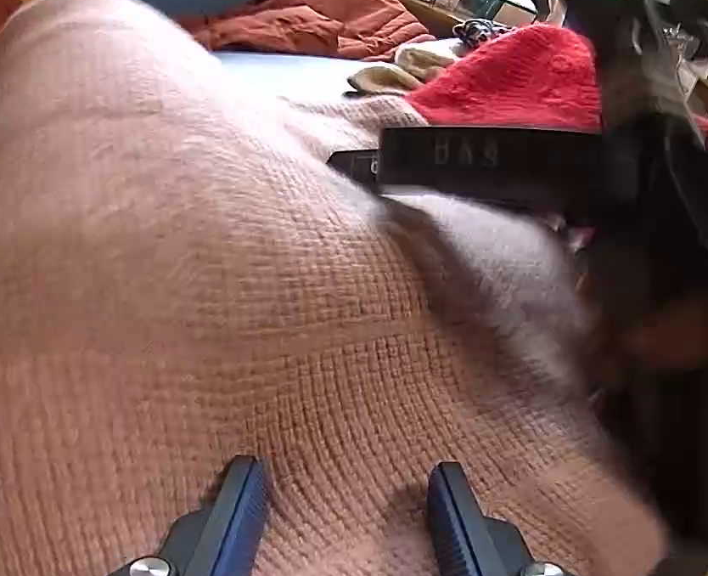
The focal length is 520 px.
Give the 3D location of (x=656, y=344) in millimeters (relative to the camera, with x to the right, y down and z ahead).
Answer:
(94, 16, 142)

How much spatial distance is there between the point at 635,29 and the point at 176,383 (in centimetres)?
16.8

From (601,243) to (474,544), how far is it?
104 millimetres

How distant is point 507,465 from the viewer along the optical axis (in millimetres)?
136

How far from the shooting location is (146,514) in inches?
3.74

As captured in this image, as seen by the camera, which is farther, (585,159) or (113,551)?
(585,159)

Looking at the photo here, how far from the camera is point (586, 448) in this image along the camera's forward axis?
0.487 ft

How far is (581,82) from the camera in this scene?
1.480 ft

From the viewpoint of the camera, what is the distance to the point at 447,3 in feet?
4.170

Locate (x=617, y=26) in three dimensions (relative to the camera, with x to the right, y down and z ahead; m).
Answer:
(0.084, -0.085, 0.137)

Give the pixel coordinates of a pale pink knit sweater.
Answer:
(205, 286)

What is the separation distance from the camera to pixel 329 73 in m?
0.523

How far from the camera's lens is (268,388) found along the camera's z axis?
12.7 cm

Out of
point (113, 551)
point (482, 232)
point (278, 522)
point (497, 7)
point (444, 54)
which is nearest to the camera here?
point (113, 551)

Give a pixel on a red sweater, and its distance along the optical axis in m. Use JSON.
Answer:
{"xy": [518, 81], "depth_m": 0.459}

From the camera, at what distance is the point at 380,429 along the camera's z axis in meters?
0.132

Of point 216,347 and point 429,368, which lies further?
point 429,368

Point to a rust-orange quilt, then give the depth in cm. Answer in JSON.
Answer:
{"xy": [306, 14], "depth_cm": 60.0}
